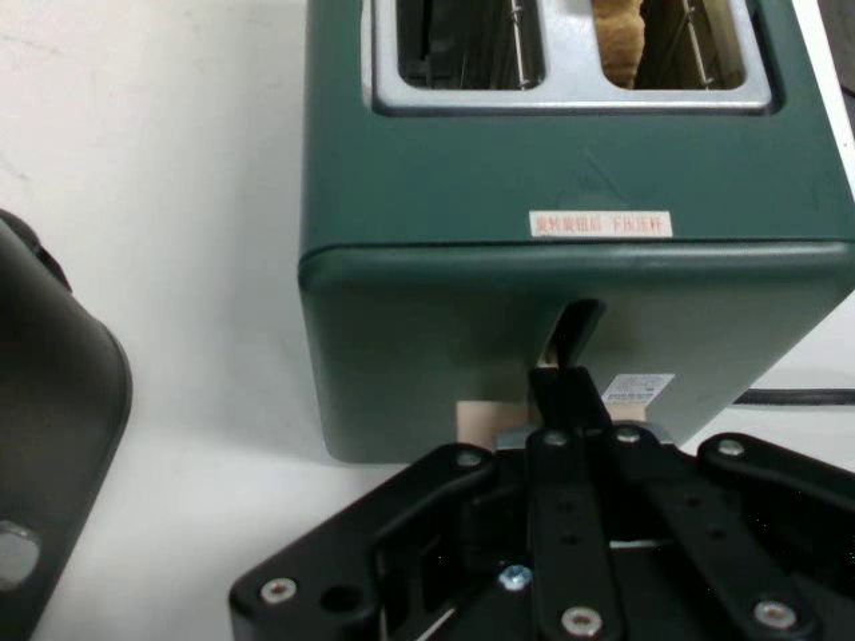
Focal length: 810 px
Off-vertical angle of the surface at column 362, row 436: 2 degrees
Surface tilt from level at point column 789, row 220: 2 degrees
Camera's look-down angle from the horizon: 64 degrees
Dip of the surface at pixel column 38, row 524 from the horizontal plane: 86 degrees
